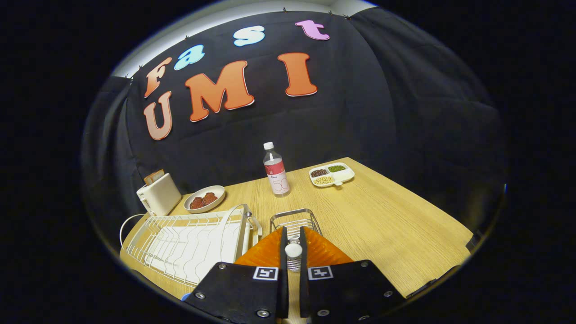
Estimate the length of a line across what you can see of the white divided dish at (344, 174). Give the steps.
Real size ≈ 15.7 cm
Edges: (310, 179), (353, 171)
Size in the image = √((353 - 310)² + (179 - 171)²) = 44 px
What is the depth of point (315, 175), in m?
0.53
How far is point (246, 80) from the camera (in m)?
0.56
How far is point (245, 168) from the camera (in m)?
0.72
